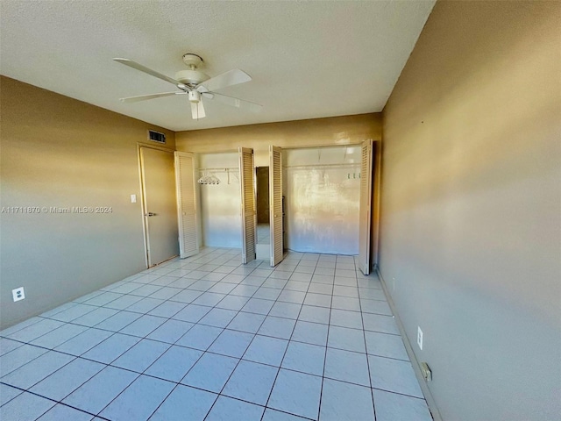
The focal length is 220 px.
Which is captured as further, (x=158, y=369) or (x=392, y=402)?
(x=158, y=369)

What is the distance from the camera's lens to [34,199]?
2500 millimetres

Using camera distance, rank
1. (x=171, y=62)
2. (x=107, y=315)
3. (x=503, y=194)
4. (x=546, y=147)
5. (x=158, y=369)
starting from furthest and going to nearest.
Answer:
(x=107, y=315)
(x=171, y=62)
(x=158, y=369)
(x=503, y=194)
(x=546, y=147)

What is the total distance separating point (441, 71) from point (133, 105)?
11.8 feet

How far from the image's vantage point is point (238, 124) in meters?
4.19

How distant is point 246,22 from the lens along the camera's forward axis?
1.58m

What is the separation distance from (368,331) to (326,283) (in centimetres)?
110

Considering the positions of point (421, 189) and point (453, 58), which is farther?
point (421, 189)

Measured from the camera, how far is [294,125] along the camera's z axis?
157 inches

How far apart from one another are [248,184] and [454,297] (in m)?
3.44

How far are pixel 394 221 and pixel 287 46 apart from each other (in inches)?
82.7

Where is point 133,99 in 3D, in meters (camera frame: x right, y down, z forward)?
(-1.38, -1.04, 2.08)

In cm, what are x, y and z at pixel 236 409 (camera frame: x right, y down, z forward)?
(-29, 128, 143)

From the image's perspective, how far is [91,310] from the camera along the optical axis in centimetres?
260

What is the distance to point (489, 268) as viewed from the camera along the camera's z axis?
0.87m

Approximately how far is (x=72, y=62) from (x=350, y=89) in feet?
9.48

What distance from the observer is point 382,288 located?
9.88 ft

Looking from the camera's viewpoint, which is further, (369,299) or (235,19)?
(369,299)

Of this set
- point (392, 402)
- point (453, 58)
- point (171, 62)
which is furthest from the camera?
point (171, 62)

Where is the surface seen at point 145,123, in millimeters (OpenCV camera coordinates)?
(-2382, -1534, 3883)

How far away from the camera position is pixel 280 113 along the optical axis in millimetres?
3594

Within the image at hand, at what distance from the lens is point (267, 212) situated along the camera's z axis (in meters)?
4.35

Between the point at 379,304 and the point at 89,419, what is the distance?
8.82 ft
